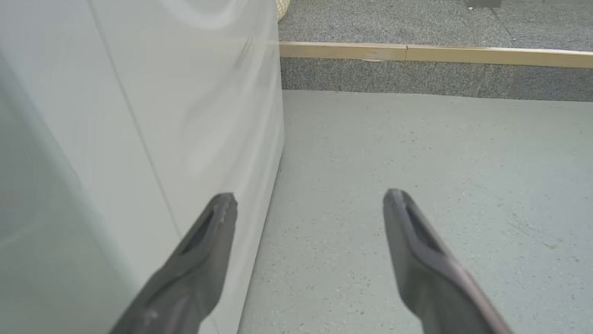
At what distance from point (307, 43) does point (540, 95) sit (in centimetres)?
54.1

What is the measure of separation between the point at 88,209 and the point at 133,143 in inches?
1.79

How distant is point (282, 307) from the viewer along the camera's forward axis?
50.2cm

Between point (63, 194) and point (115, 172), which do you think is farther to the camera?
point (115, 172)

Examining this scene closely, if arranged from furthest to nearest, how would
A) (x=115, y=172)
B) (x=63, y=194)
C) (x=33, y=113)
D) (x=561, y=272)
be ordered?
(x=561, y=272) → (x=115, y=172) → (x=63, y=194) → (x=33, y=113)

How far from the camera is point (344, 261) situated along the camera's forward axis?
55.1 cm

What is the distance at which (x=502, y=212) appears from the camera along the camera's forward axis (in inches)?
24.00

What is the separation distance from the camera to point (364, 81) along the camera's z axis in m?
0.84

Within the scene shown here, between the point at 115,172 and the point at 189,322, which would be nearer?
the point at 189,322

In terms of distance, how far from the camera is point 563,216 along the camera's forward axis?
0.60 meters

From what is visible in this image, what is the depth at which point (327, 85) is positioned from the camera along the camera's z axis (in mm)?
857

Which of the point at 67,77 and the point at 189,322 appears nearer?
the point at 189,322

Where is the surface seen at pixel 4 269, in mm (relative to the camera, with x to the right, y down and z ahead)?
(-177, 62, 230)

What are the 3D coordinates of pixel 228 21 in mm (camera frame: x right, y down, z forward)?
(-64, -138, 350)

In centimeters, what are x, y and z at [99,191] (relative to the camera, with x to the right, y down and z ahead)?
(-9.5, 1.2, 18.4)

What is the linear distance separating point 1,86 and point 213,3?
209mm

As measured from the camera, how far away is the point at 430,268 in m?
0.08

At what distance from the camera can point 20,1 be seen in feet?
0.42

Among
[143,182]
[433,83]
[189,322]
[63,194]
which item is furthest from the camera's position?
[433,83]

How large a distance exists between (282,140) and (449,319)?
25.75 inches

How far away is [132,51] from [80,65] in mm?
42

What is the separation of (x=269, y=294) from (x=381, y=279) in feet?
0.52

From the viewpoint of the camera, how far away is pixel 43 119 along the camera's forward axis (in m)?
0.15
